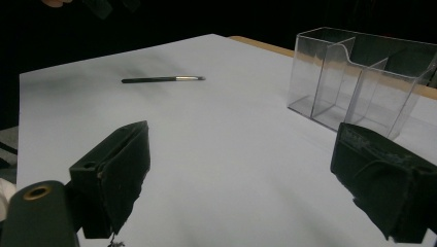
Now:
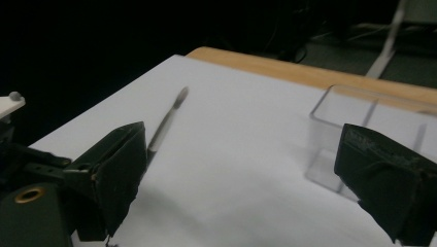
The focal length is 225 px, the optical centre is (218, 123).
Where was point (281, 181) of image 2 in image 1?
[267, 107]
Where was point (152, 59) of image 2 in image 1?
hidden
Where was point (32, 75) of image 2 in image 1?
[97, 31]
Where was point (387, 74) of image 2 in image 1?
hidden
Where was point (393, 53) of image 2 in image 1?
hidden
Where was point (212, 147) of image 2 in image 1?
[220, 82]
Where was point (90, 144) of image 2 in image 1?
[126, 67]
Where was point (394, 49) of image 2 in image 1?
hidden
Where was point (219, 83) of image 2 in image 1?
[242, 53]
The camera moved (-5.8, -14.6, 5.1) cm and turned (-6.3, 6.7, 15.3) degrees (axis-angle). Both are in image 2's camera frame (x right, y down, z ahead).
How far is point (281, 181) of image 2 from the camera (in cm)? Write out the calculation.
Same point in image 1: (267, 107)
Lens distortion: small
With the camera's turn undone = (267, 107) rotated by (6.3, -6.7, -15.3) degrees = (232, 74)
Disparity in y = 74 - 181 = -107 px
Pixels from centre = 74 - 123 = -49 px
Depth = (focal length * move down - pixels from centre * move ahead) / disparity = (225 * (-14.6) - (-49) * 5.1) / (-107) = (-3285 - (-249.9)) / (-107) = -3035.1 / (-107) = 28.4 cm
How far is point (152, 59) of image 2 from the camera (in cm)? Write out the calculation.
Same point in image 1: hidden, so can't triangulate
Estimated depth ≈ 108.0 cm
